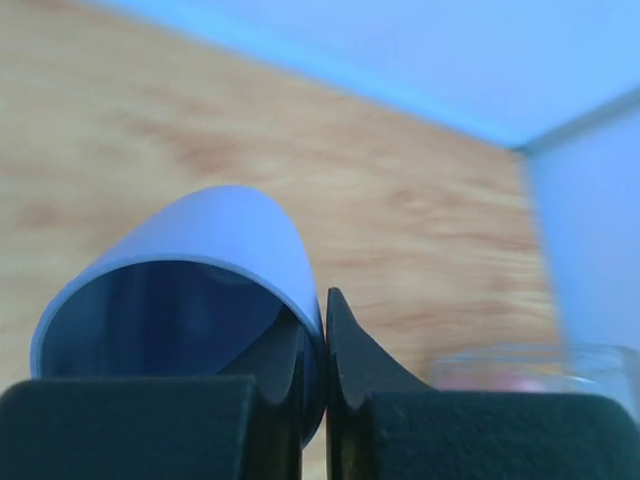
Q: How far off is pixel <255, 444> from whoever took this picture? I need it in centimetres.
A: 4
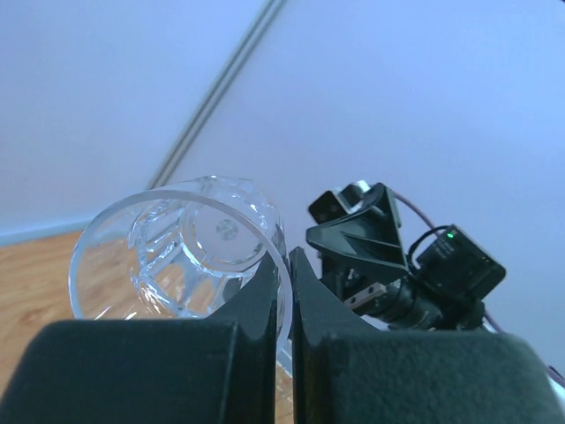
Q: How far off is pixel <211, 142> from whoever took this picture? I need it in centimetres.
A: 87
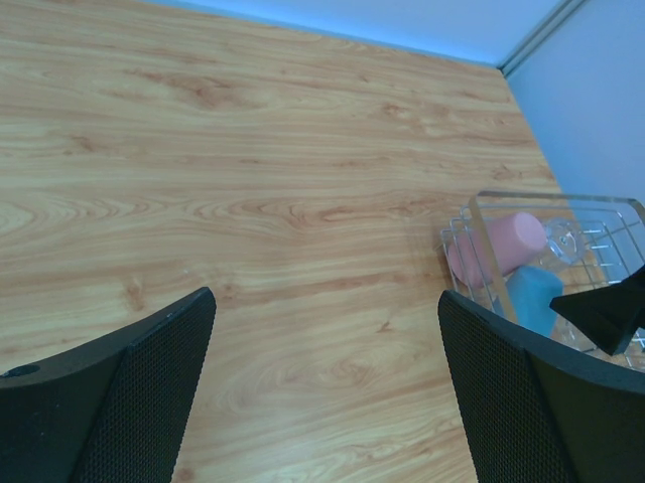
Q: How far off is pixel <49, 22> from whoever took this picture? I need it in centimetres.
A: 46
